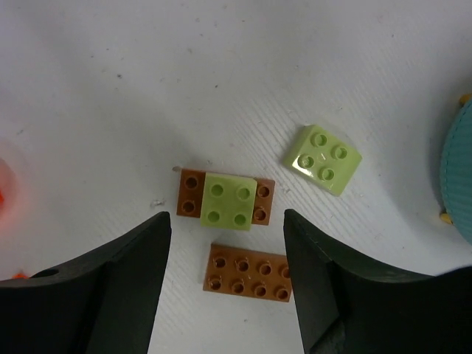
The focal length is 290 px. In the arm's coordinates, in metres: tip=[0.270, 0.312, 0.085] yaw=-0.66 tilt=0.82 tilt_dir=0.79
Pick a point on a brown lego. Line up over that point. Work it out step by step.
Brown lego: pixel (241, 272)
Going straight down, the gripper lands at: (223, 208)
Offset right in the image ≈ 0.013 m
Offset up in the image ≈ -0.048 m
Image right, in the arm's axes = (cos(yaw), sin(yaw)) = (cos(-0.66), sin(-0.66)) = (0.790, -0.613)
Image up, in the arm's axes = (-sin(yaw), cos(yaw)) = (0.613, 0.790)
Move = offset right · image right + offset up · image up = 0.013 · (0.790, -0.613) + (-0.048) · (0.613, 0.790) = (-0.019, -0.046) m
Target = tip + move = (0.270, 0.312) + (-0.019, -0.046) = (0.251, 0.266) m
Length of the move = √((-0.019)² + (-0.046)²) = 0.050 m
Lined up before the move (within 0.02 m)? 0.050 ≥ 0.02, so no
